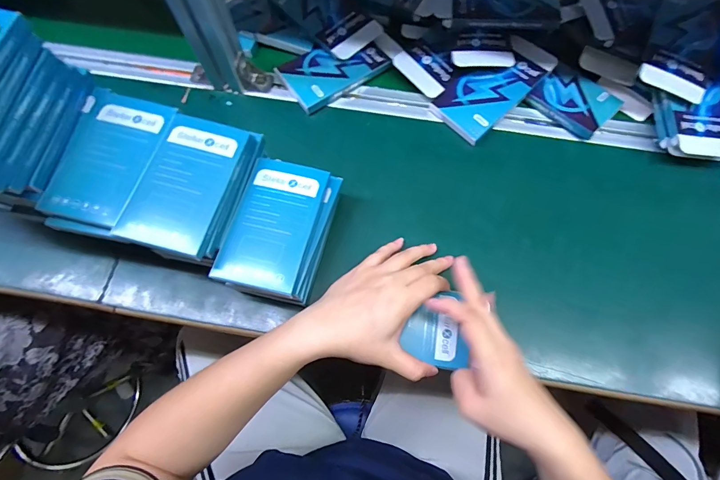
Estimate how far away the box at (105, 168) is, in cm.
32.5
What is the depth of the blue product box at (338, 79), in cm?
44.5
